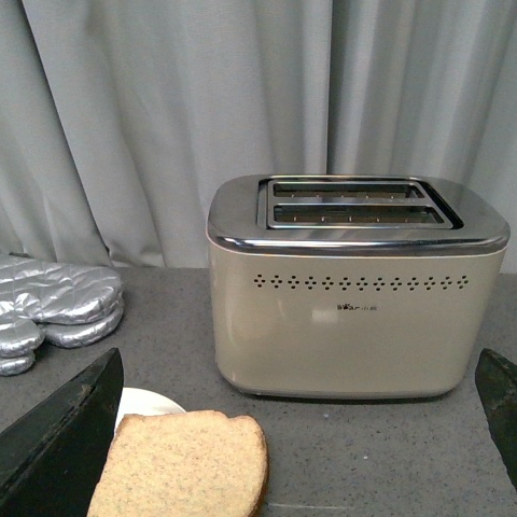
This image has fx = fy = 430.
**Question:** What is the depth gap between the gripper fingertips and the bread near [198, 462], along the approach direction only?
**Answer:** Something like 13.5 centimeters.

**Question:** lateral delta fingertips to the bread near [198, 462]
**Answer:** Looks like 5.3 centimeters left.

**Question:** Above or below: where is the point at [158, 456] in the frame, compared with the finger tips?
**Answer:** The point at [158, 456] appears below the finger tips in the frame.

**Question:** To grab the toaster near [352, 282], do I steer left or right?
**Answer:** I'm going with right.

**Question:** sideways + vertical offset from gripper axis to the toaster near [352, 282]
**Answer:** It's 6.7 centimeters right and 11.1 centimeters down in the gripper's frame.

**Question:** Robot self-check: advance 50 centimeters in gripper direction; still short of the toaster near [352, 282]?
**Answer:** No

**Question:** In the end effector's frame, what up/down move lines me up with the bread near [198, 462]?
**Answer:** The gripper's vertical error to the bread near [198, 462], expressed in its own frame, is 23.3 centimeters down.

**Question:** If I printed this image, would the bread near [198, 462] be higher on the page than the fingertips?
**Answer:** No.

